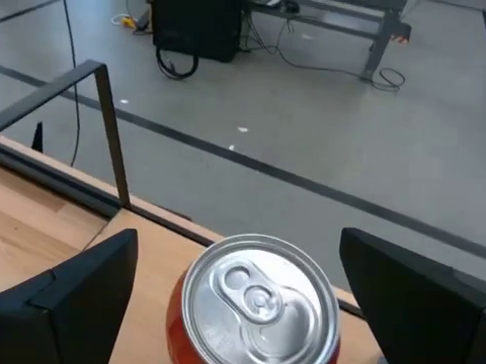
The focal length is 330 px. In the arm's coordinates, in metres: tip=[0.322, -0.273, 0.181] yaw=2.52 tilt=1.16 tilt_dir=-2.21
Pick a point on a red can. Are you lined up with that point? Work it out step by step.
Red can: at (260, 302)
Going straight down, the gripper lands at: (238, 268)
Gap right in the image ≈ 0.007 m
Gap up in the image ≈ -0.013 m
Image right, in the arm's axes = (cos(yaw), sin(yaw)) = (cos(2.52), sin(2.52)) = (-0.813, 0.582)
Image up, in the arm's axes = (-sin(yaw), cos(yaw)) = (-0.582, -0.813)
Move = gap right × image right + gap up × image up = 0.007 × (-0.813, 0.582) + (-0.013) × (-0.582, -0.813) = (0.002, 0.015) m
New position = tip + move = (0.322, -0.273) + (0.002, 0.015) = (0.324, -0.258) m
Distance to move = √(0.002² + 0.015²) = 0.015 m
Lined up (within 0.02 m)? 0.015 < 0.02, so yes
